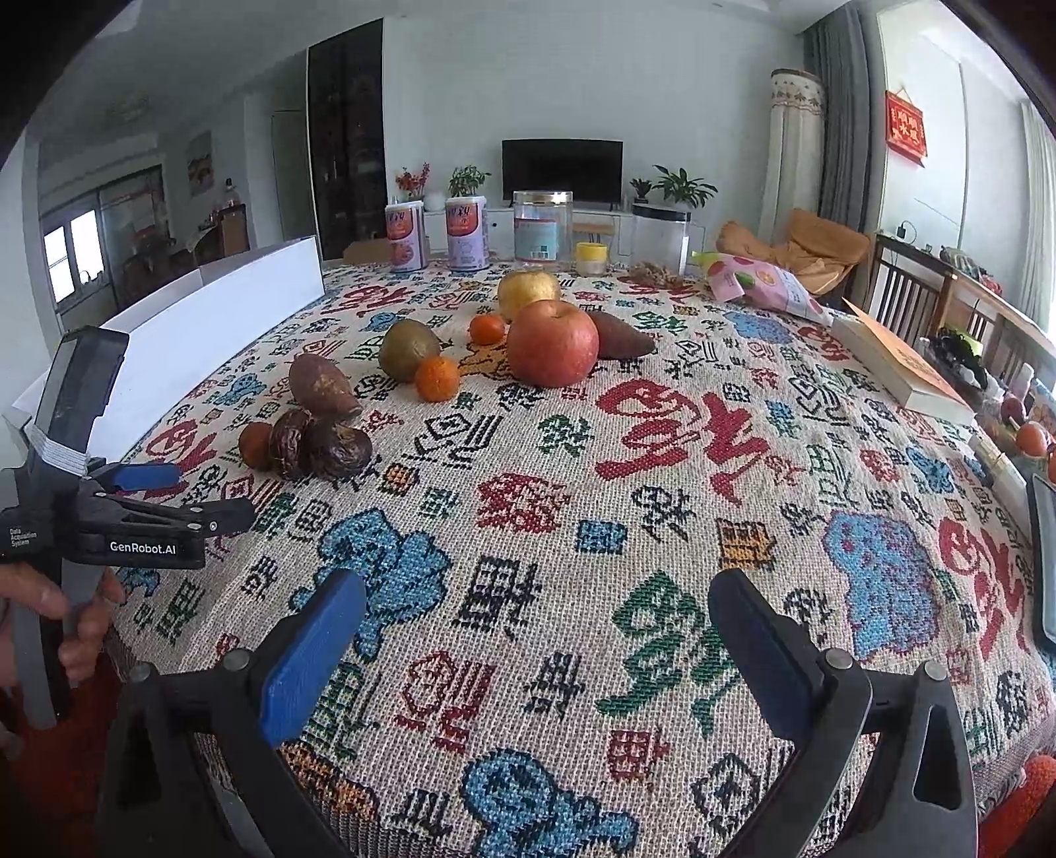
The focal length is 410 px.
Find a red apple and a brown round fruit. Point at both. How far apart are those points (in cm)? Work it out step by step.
Red apple: at (552, 340), depth ≈ 27.0 cm
Brown round fruit: at (255, 439), depth ≈ 21.2 cm
Difference across the image ≈ 19.9 cm
Depth difference = 27.0 - 21.2 = 5.8 cm
Total distance = √(difference across the image² + depth difference²) = √(19.9² + 5.8²) = 20.7 cm
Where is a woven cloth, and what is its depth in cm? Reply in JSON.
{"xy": [536, 686], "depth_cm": 13.4}
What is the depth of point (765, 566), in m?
0.169
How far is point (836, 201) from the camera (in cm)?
160.8
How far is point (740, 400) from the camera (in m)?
0.287
